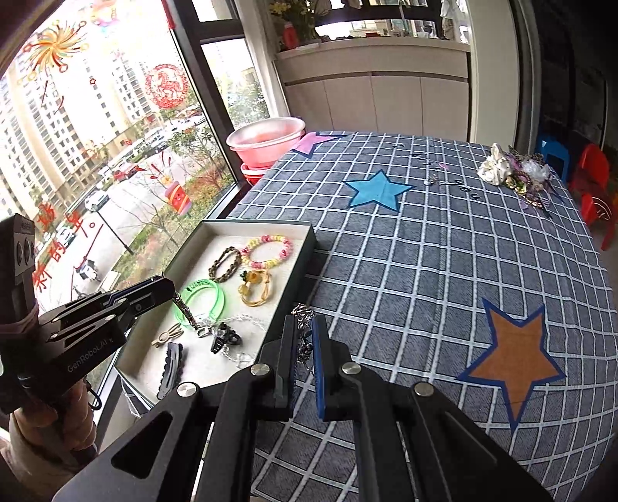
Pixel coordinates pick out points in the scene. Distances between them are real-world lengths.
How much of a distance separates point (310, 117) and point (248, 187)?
624 millimetres

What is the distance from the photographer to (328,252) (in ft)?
1.061

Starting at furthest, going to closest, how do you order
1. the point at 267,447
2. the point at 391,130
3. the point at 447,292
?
the point at 391,130 > the point at 447,292 > the point at 267,447

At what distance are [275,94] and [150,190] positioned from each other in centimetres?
94.0

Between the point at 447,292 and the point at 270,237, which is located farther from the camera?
the point at 270,237

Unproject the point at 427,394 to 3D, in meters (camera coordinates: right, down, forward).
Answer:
(0.039, 0.040, 0.058)

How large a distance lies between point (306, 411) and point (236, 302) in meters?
0.162

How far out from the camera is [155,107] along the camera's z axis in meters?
0.730

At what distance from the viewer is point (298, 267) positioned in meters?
0.286

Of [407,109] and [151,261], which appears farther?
[407,109]

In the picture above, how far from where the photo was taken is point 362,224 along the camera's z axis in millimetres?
340

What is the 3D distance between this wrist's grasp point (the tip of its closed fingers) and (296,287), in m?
0.157

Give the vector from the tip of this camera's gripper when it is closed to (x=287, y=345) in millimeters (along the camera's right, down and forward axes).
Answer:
(-7, -4, -38)

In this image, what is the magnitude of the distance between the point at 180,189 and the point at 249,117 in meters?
0.682

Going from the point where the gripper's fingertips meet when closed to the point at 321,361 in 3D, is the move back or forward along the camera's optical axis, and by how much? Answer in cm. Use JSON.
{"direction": "back", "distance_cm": 4.8}

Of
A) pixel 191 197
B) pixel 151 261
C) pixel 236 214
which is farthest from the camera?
pixel 191 197

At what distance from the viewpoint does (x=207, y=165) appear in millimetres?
1121

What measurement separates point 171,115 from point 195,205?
48.7 cm

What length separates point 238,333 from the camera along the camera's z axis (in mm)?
269

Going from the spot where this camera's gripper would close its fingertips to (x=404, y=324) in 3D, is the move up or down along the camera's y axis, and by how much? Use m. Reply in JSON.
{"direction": "down", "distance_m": 0.028}

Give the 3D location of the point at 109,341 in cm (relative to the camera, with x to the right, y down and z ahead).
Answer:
(-11.3, 4.6, 9.9)

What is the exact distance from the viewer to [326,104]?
123.2 cm

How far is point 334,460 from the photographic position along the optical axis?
16.1 centimetres

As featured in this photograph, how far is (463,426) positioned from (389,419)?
0.023 m

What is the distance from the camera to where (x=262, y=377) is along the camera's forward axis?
0.070 m

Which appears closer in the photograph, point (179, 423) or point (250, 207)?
point (179, 423)

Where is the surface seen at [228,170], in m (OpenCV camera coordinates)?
(-0.438, -0.549, 1.276)
